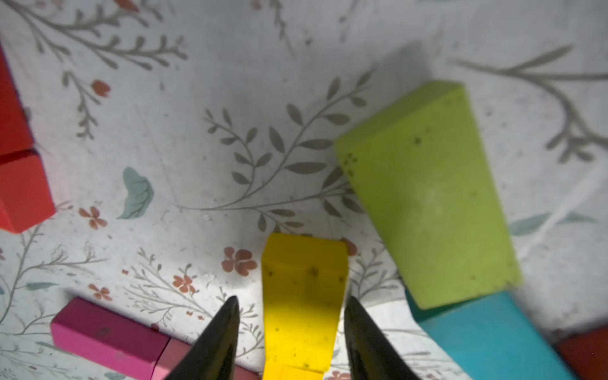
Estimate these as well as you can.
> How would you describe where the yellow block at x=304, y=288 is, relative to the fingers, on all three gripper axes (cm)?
Right: 0.3 cm; up: 2.5 cm; back: 1.1 cm.
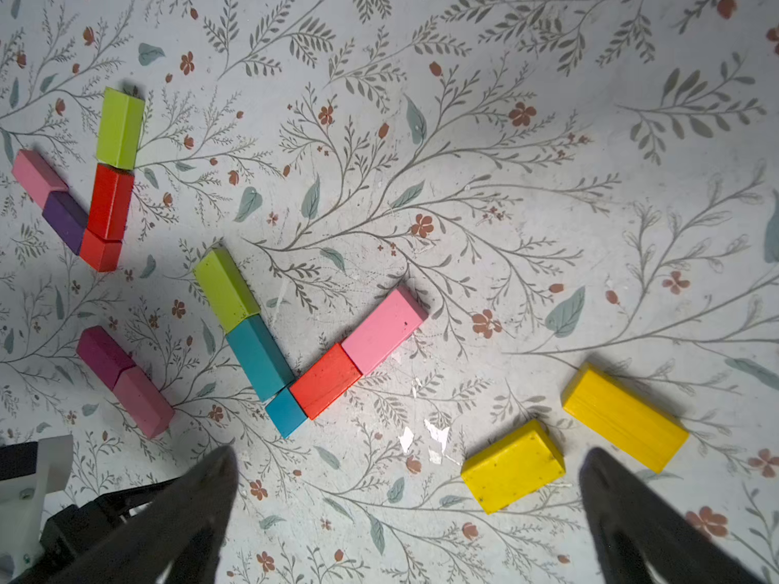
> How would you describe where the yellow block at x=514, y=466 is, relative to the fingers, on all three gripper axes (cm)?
Right: 6.4 cm; down: 11.7 cm; forward: 8.3 cm.
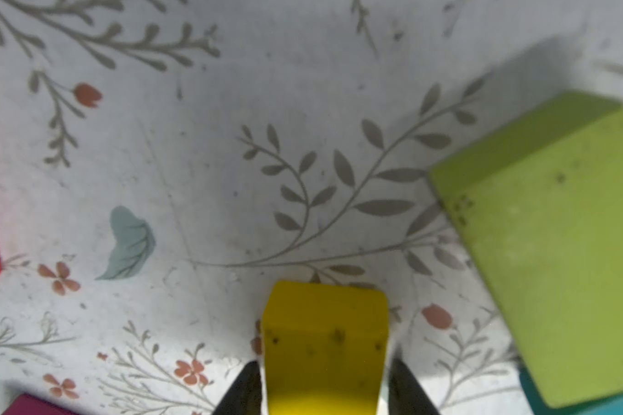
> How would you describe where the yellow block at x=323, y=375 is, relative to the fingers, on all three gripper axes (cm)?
Left: 0.2 cm; up: 1.8 cm; back: 1.2 cm.
